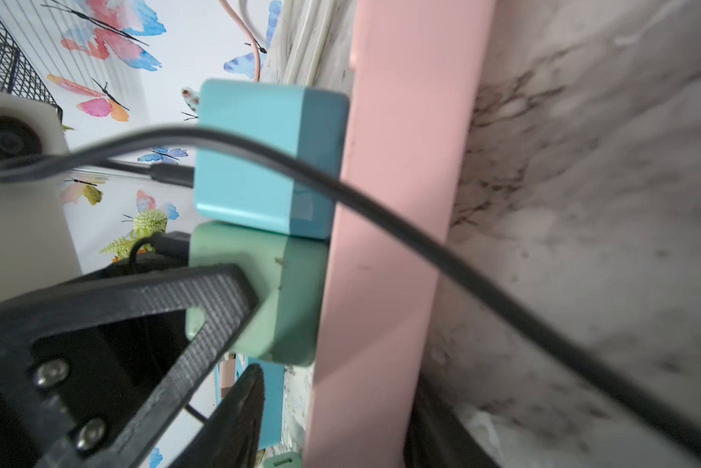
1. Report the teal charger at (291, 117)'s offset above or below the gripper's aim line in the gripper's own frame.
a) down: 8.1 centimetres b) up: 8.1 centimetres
b
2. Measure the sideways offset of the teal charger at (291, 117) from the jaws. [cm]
left: 0.9 centimetres
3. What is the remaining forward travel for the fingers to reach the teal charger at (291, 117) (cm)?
1.0 centimetres
